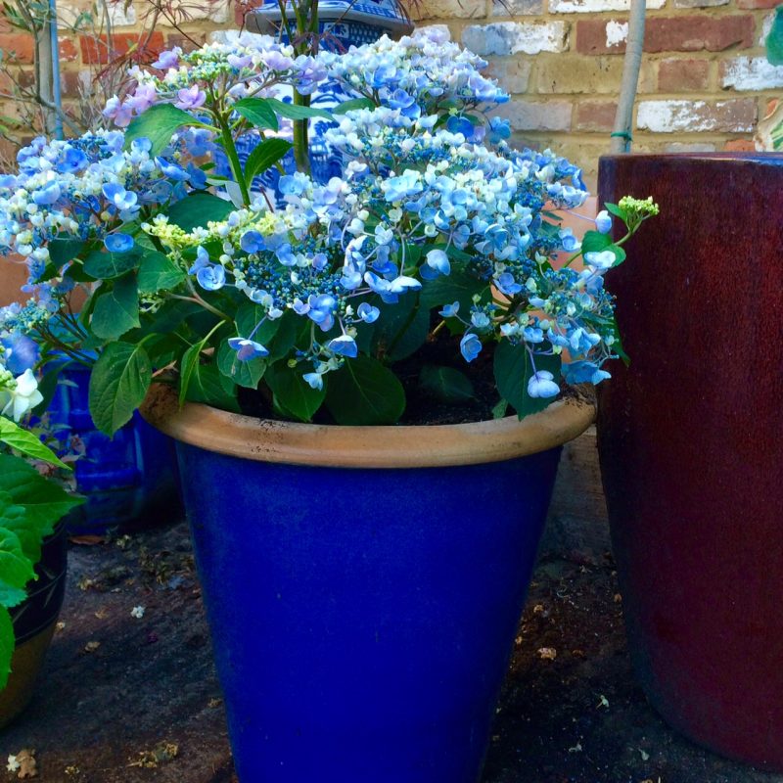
line length the blue glazed ceramic pot located at [113, 461] to the blue ceramic pot rim located at [368, 438]	30.8 inches
the red brick located at [672, 35] distance from the green leaf located at [118, 385]	42.6 inches
estimated 3D distance, pixel [565, 73] to pixel [255, 648]	42.8 inches
the blue glazed ceramic pot located at [113, 461] camera depth	68.8 inches
shallower of the blue ceramic pot rim located at [368, 438] and the red brick located at [672, 35]	The blue ceramic pot rim
the green leaf located at [118, 385] camera range	42.4 inches
sensor-to-pixel [752, 375] distance	45.6 inches
distance camera to pixel [565, 73]	76.3 inches
